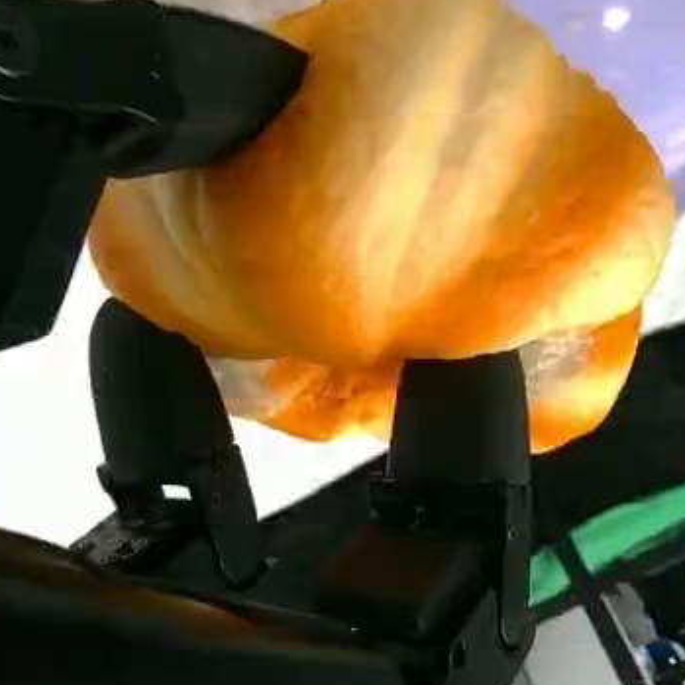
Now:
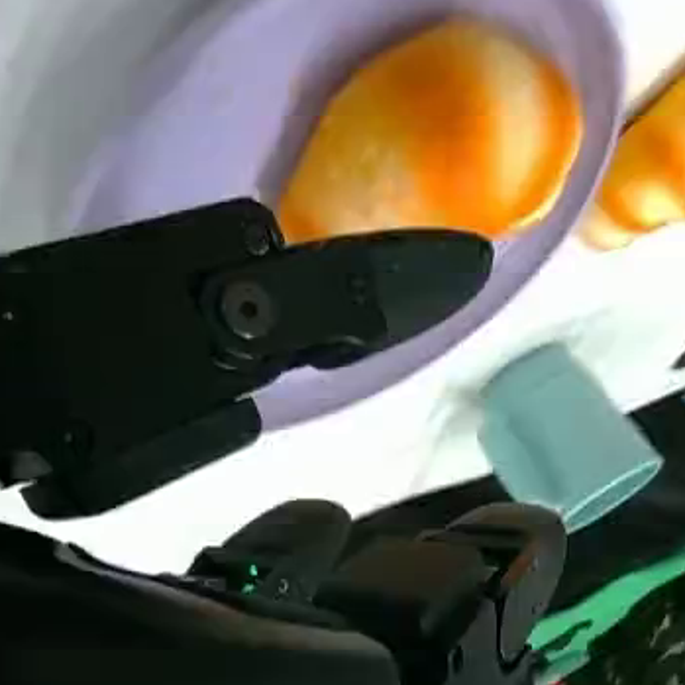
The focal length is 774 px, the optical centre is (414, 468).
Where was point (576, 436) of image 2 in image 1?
out of view
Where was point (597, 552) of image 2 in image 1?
out of view
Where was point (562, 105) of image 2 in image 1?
out of view
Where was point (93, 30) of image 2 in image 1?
out of view
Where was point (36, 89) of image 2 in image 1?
out of view
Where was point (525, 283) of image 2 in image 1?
out of view
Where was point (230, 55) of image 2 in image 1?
out of view
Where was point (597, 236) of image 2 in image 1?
out of view
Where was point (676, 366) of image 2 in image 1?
out of view
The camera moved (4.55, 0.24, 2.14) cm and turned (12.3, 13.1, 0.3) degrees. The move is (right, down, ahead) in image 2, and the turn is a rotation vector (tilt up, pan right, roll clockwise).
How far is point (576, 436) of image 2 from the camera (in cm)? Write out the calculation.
Same point in image 1: out of view, so can't triangulate
Estimated depth ≈ 45.3 cm
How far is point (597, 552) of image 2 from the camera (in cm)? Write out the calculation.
Same point in image 1: out of view, so can't triangulate
Estimated depth ≈ 96.0 cm
